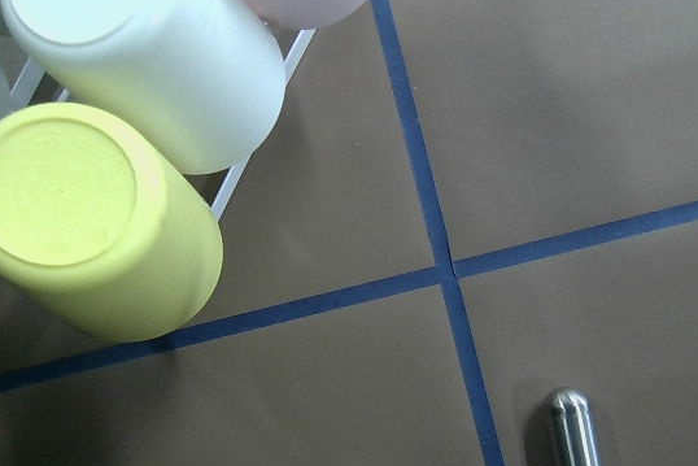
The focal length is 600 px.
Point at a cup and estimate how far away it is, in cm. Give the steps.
Location: (91, 223)
Endpoints: (35, 300), (147, 142)
Size in the image = √((147 - 35)² + (300 - 142)²) = 194 px
Actual size ≈ 5.7 cm
Depth = focal length · actual size / size in the image = 600 · 5.7 / 194 = 17.6 cm
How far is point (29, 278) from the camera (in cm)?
16.9
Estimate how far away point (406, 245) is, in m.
0.32
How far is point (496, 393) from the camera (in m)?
0.32
